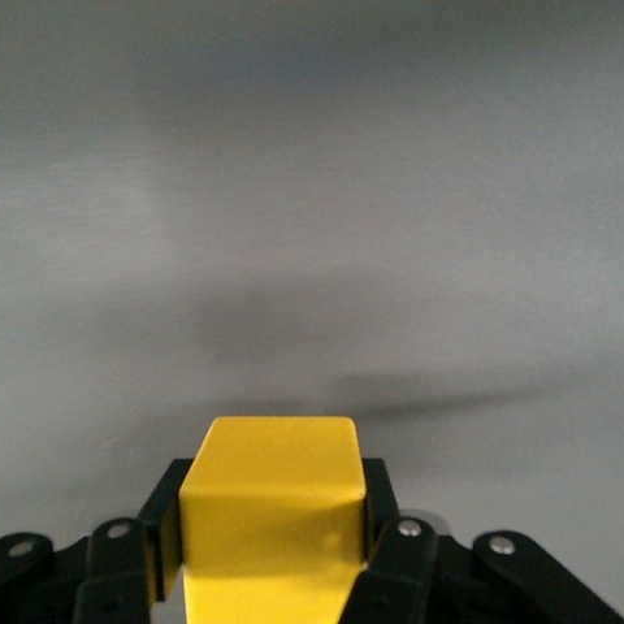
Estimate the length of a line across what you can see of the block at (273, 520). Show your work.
True size ≈ 4.7 cm
Edge pixels: (181, 520), (363, 520)
Size in pixels = 363 - 181 = 182 px
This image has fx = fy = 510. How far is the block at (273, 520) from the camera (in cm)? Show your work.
Distance = focal length * true size / size in pixels = 510 * 4.7 / 182 = 13.2 cm
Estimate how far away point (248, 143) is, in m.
0.207
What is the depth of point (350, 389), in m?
0.227
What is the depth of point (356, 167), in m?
0.206
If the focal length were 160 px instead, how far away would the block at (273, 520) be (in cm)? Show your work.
Distance = focal length * true size / size in pixels = 160 * 4.7 / 182 = 4.1 cm
